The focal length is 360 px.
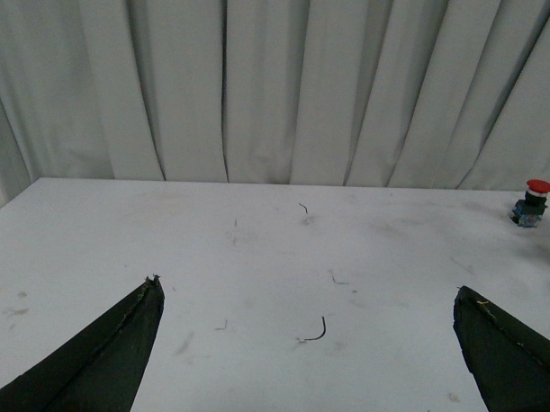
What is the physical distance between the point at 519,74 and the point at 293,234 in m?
0.448

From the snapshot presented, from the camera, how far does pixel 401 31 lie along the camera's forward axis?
0.534 metres

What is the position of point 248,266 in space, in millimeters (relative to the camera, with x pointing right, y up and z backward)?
(-36, -84, -497)

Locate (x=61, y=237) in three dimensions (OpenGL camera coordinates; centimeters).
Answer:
(-32.4, -4.9, -53.7)

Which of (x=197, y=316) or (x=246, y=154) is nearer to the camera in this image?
(x=197, y=316)

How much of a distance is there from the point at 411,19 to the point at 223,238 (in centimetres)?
43.0

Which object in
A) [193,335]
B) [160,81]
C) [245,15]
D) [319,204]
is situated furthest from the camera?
[319,204]

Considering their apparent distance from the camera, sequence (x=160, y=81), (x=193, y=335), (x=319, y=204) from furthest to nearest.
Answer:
(x=319, y=204), (x=160, y=81), (x=193, y=335)

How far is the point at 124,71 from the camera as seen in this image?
558 mm

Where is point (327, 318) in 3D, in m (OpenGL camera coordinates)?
(0.061, -0.133, -0.423)

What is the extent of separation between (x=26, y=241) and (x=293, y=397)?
0.449 metres

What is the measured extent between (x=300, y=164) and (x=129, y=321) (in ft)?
1.987

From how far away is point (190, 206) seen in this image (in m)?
0.622

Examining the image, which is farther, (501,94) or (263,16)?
(501,94)

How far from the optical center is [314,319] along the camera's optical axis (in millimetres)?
421

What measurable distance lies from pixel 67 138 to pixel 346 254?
0.528 m

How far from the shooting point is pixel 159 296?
0.326 feet

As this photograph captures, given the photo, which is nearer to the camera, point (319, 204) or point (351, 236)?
point (351, 236)

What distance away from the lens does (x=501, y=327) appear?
8.2cm

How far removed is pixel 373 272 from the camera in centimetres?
49.9

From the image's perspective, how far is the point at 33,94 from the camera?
0.585 m

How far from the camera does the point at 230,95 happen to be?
0.590 meters

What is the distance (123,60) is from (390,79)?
419 mm
